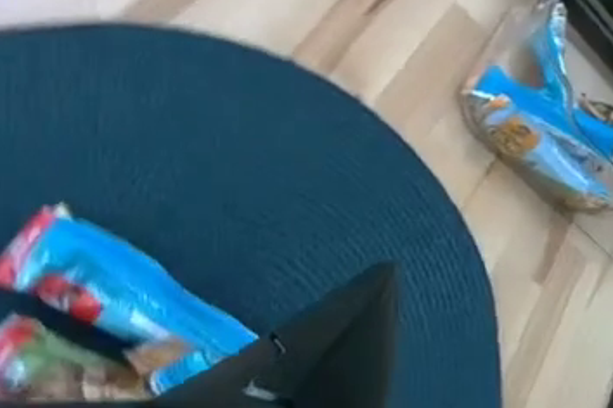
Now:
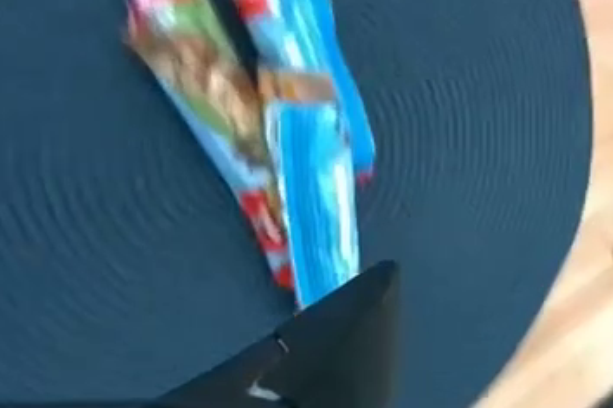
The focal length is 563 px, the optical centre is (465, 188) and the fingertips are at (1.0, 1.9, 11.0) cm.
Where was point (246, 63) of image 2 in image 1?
[111, 355]
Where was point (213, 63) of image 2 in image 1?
[80, 377]
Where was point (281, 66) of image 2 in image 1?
[141, 340]
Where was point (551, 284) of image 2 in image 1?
[498, 349]
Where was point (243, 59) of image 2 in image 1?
[106, 354]
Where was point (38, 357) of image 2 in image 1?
out of view
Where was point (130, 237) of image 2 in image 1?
out of view
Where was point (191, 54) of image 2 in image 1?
[55, 384]
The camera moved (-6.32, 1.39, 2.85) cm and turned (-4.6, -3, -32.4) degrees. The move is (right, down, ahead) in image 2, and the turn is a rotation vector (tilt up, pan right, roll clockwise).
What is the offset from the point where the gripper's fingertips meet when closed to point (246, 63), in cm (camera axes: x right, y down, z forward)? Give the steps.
In image 1: (111, 355)
Lens distortion: small
With the camera's turn undone = (111, 355) rotated by (4.6, 3, 32.4) degrees = (131, 107)
Shift in x = 131 - 246 = -115 px
Pixels from centre = 131 - 465 = -334 px
Depth = (focal length * move right - pixels from centre * move ahead) / shift = (563 * (-6.32) - (-334) * 2.85) / (-115) = (-3558.16 - (-951.9)) / (-115) = -2606.26 / (-115) = 22.7 cm
Right of the camera = (x - centre x) * depth / focal length = (246 - 465) * 22.7 / 563 = -8.8 cm
Down from the camera = (y - centre y) * depth / focal length = (63 - 188) * 22.7 / 563 = -5.0 cm
Offset = (right, down, depth) - fingertips = (-8.8, -5.0, 22.7) - (1.0, 1.9, 11.0) = (-9.8, -6.9, 11.7) cm
Would closing now pinch that exact spot? no
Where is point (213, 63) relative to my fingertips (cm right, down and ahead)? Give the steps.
In image 1: (80, 377)
Lens distortion: small
With the camera's turn undone = (80, 377) rotated by (4.6, 3, 32.4) degrees = (96, 109)
Shift in x = 96 - 213 = -117 px
Pixels from centre = 96 - 465 = -369 px
Depth = (focal length * move right - pixels from centre * move ahead) / shift = (563 * (-6.32) - (-369) * 2.85) / (-117) = (-3558.16 - (-1051.65)) / (-117) = -2506.51 / (-117) = 21.4 cm
Right of the camera = (x - centre x) * depth / focal length = (213 - 465) * 21.4 / 563 = -9.6 cm
Down from the camera = (y - centre y) * depth / focal length = (63 - 188) * 21.4 / 563 = -4.8 cm
Offset = (right, down, depth) - fingertips = (-9.6, -4.8, 21.4) - (1.0, 1.9, 11.0) = (-10.6, -6.7, 10.4) cm
Would closing now pinch that exact spot? no
